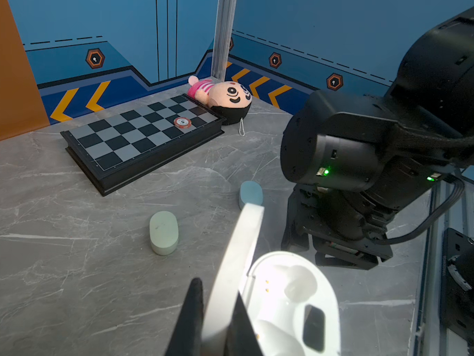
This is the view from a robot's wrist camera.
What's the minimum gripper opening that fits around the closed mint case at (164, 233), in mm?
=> 41
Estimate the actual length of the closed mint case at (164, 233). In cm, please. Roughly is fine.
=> 6
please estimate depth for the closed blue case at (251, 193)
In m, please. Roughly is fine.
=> 0.41
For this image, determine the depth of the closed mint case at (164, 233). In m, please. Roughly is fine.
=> 0.33
